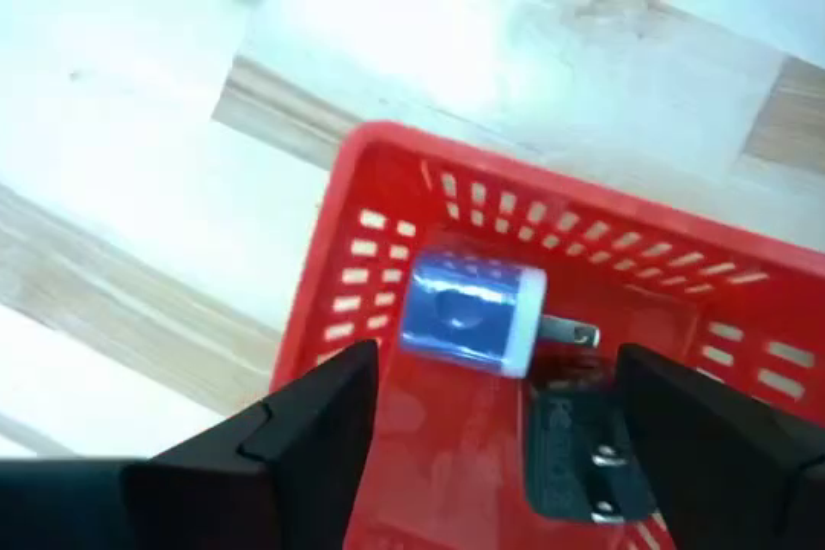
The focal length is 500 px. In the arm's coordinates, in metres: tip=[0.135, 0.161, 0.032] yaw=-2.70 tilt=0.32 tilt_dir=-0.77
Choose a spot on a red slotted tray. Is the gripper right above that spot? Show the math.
Red slotted tray: pixel (819, 313)
Going straight down, the gripper lands at: (502, 356)
Offset right in the picture ≈ 0.065 m
Offset up in the picture ≈ 0.012 m
Picture right, in the arm's axes = (cos(yaw), sin(yaw)) = (cos(-2.70), sin(-2.70)) = (-0.904, -0.427)
Picture up, in the arm's axes = (-sin(yaw), cos(yaw)) = (0.427, -0.904)
Move = offset right * picture right + offset up * picture up = 0.065 * (-0.904, -0.427) + 0.012 * (0.427, -0.904) = (-0.054, -0.039) m
Goal = tip + move = (0.135, 0.161) + (-0.054, -0.039) = (0.081, 0.122) m
Distance to move = sqrt((-0.054)^2 + (-0.039)^2) = 0.067 m
Lined up (within 0.02 m)? 0.067 >= 0.02, so no
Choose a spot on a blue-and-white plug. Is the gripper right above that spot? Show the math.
Blue-and-white plug: pixel (475, 321)
Going straight down, the gripper lands at: (502, 356)
Offset right in the picture ≈ -0.006 m
Offset up in the picture ≈ 0.008 m
Picture right, in the arm's axes = (cos(yaw), sin(yaw)) = (cos(-2.70), sin(-2.70)) = (-0.904, -0.427)
Picture up, in the arm's axes = (-sin(yaw), cos(yaw)) = (0.427, -0.904)
Move = offset right * picture right + offset up * picture up = -0.006 * (-0.904, -0.427) + 0.008 * (0.427, -0.904) = (0.009, -0.005) m
Goal = tip + move = (0.135, 0.161) + (0.009, -0.005) = (0.144, 0.156) m
Distance to move = sqrt(0.009^2 + (-0.005)^2) = 0.010 m
Lined up (within 0.02 m)? 0.010 < 0.02, so yes
